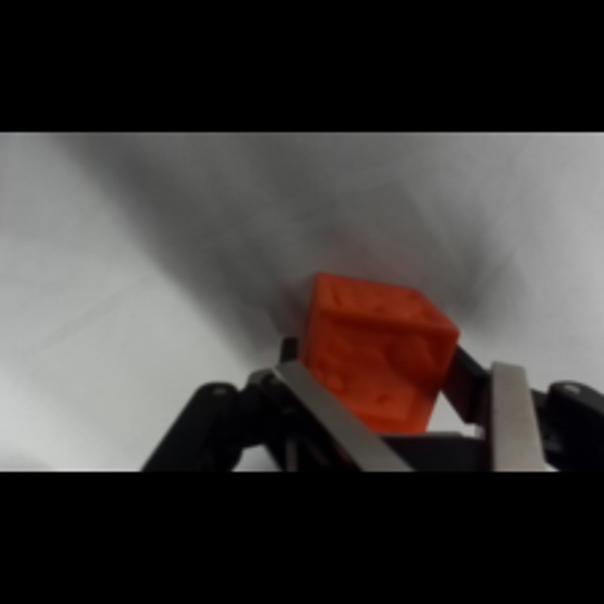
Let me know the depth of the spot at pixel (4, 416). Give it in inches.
8.0 in or so.
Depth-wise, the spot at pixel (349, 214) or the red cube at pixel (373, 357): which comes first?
That would be the red cube at pixel (373, 357).
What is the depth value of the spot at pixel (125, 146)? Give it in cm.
I'd estimate 15.1 cm.
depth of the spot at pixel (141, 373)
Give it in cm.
Estimated at 18.8 cm.
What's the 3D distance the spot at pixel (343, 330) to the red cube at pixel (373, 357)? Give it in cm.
The distance is about 1.5 cm.
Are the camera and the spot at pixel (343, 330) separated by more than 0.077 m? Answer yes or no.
Yes
